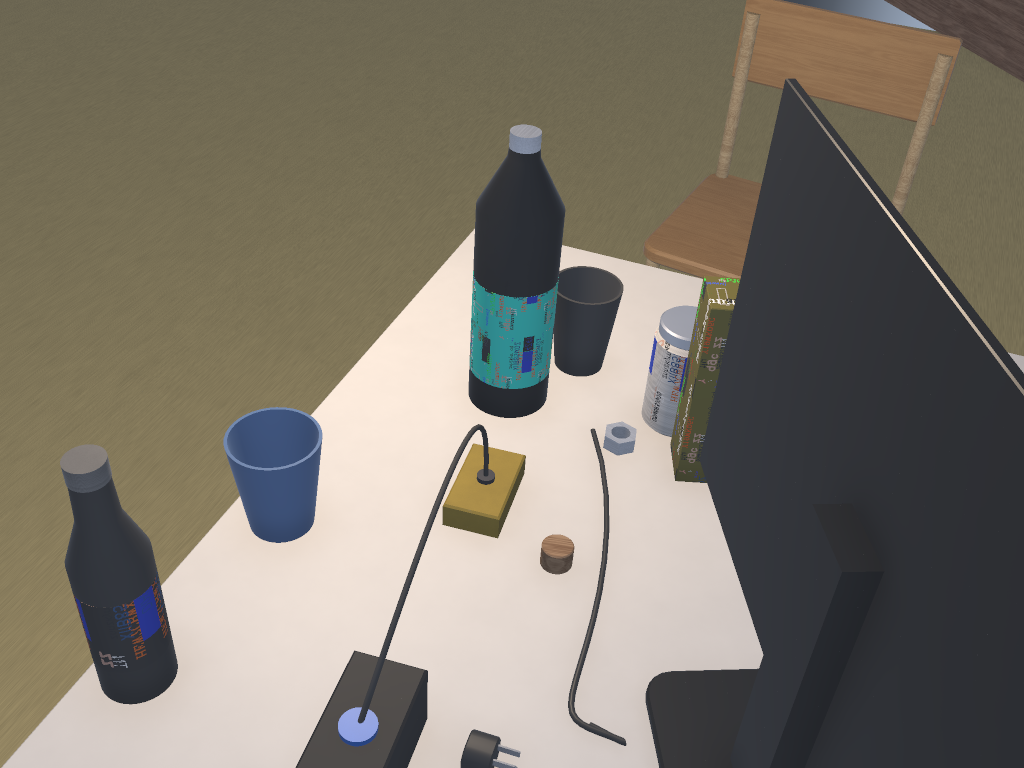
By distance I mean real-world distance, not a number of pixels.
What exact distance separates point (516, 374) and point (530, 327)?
59 mm

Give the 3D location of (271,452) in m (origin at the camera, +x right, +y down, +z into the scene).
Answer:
(-0.226, 0.064, 0.971)

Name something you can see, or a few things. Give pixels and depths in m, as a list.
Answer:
- bottle (515, 281): 1.014 m

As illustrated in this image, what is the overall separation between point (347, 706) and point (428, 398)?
44.9cm

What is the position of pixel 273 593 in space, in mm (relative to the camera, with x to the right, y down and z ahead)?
(-210, 184, 908)

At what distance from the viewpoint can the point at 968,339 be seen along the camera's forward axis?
19.77 inches

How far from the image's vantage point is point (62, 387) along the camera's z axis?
230.8 cm

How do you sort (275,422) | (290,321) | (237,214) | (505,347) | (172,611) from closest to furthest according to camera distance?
(172,611), (275,422), (505,347), (290,321), (237,214)

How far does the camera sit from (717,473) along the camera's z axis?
916mm

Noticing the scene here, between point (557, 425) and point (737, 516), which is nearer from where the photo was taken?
point (737, 516)

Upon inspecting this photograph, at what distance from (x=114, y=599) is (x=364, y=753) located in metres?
0.210

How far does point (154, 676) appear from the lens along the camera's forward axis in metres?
0.805

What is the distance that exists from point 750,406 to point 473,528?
0.971 feet

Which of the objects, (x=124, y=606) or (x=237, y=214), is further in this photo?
(x=237, y=214)

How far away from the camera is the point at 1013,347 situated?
8.722 ft

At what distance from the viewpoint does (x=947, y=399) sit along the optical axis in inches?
20.55

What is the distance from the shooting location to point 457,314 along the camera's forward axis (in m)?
1.273

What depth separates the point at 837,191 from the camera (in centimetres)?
65.7
